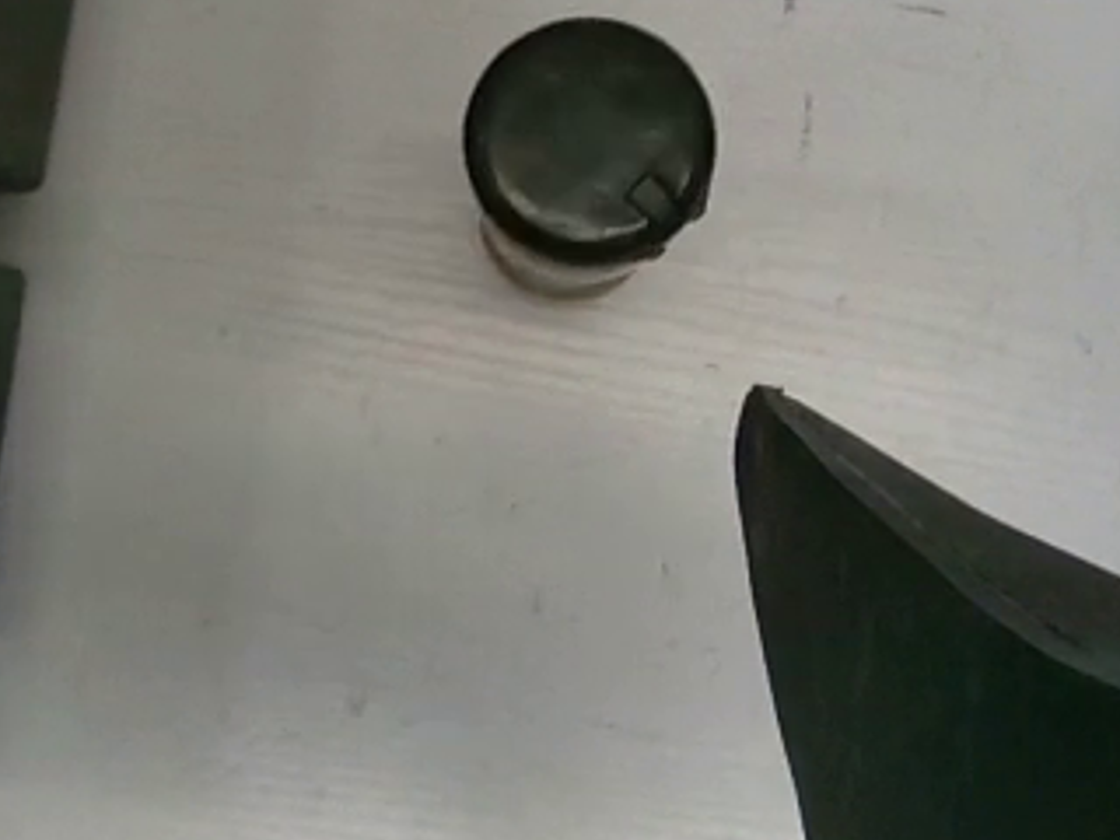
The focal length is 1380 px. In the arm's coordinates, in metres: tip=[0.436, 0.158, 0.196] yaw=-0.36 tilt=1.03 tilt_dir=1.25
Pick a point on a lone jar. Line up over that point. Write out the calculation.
Lone jar: at (589, 152)
Where the gripper would land: (447, 454)
Gap right in the image ≈ 0.029 m
Gap up in the image ≈ 0.047 m
Image right, in the arm's axes = (cos(yaw), sin(yaw)) = (cos(-0.36), sin(-0.36)) = (0.936, -0.352)
Image up, in the arm's axes = (-sin(yaw), cos(yaw)) = (0.352, 0.936)
Move = gap right * image right + gap up * image up = 0.029 * (0.936, -0.352) + 0.047 * (0.352, 0.936) = (0.044, 0.034) m
Target = tip + move = (0.436, 0.158) + (0.044, 0.034) = (0.480, 0.192) m
Length of the move = sqrt(0.044^2 + 0.034^2) = 0.056 m
Lined up to begin with (within 0.02 m)? 0.056 >= 0.02, so no
